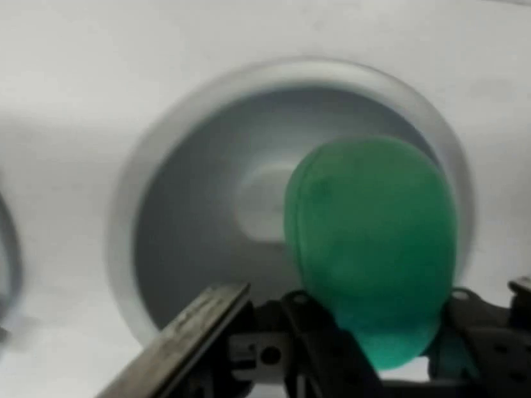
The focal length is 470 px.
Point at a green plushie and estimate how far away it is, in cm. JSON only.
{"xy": [371, 230], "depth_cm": 12.8}
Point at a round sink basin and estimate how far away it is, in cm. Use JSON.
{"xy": [195, 230], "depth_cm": 21.8}
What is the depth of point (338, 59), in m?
0.201
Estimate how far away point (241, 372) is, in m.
0.118
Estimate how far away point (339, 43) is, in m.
0.199
